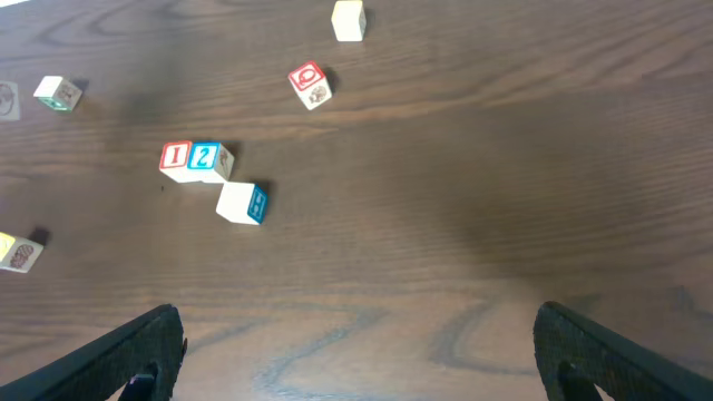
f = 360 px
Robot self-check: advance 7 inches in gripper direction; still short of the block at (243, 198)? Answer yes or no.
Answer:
Yes
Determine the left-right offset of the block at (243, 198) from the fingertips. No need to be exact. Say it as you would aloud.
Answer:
Left by four inches
